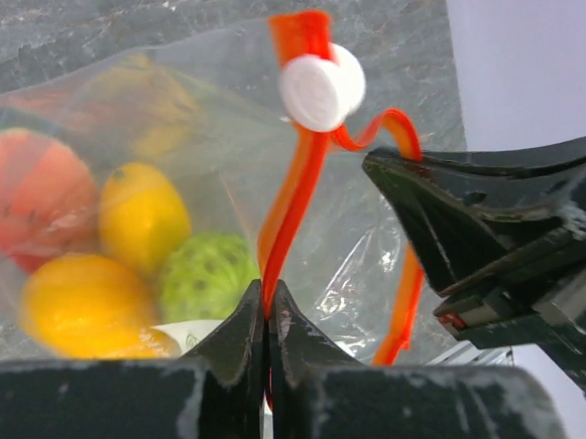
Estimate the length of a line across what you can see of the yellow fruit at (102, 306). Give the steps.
Real size ~ 8.4 cm
Edges: (22, 304), (154, 308)
Size in the image = sqrt((154 - 22)**2 + (308 - 304)**2) = 132 px
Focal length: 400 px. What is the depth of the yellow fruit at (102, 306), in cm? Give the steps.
Depth = focal length * real size / size in the image = 400 * 8.4 / 132 = 25.5 cm
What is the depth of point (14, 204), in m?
0.30
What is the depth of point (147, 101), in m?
0.37
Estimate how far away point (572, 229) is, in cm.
10.8
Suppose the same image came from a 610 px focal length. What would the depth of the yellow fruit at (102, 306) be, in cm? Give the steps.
Depth = focal length * real size / size in the image = 610 * 8.4 / 132 = 38.8 cm
